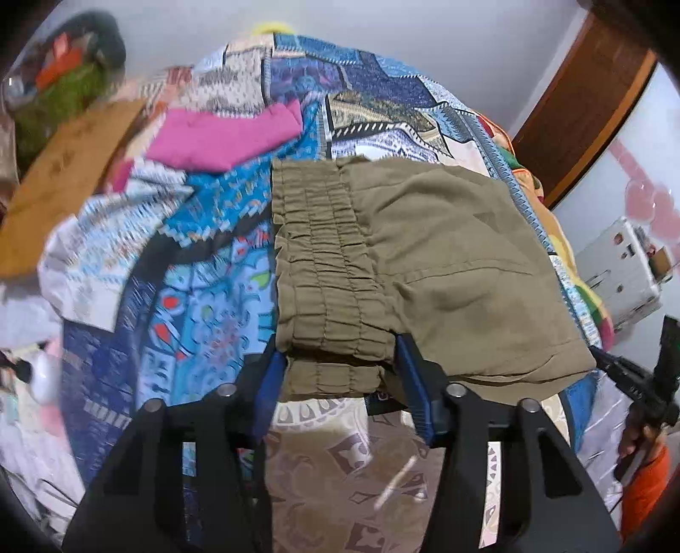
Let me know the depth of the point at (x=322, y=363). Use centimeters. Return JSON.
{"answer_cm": 12}
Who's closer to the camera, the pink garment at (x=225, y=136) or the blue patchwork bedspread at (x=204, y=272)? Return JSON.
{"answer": "blue patchwork bedspread"}
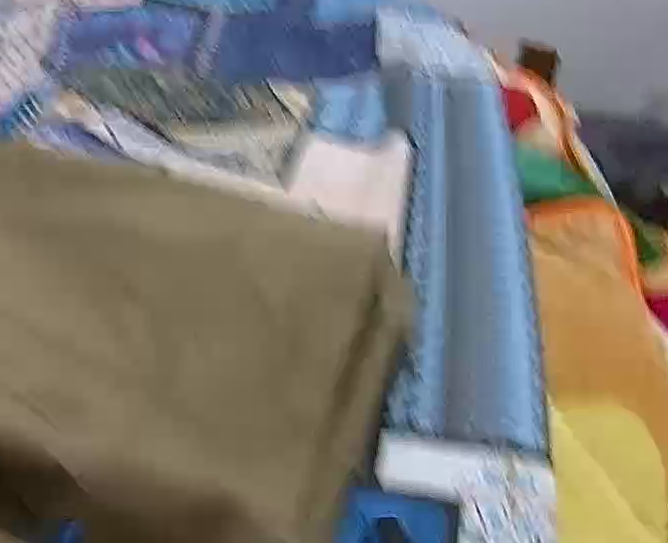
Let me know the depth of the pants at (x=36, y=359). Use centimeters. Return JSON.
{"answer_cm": 20}
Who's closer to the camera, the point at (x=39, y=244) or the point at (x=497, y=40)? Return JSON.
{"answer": "point at (x=39, y=244)"}
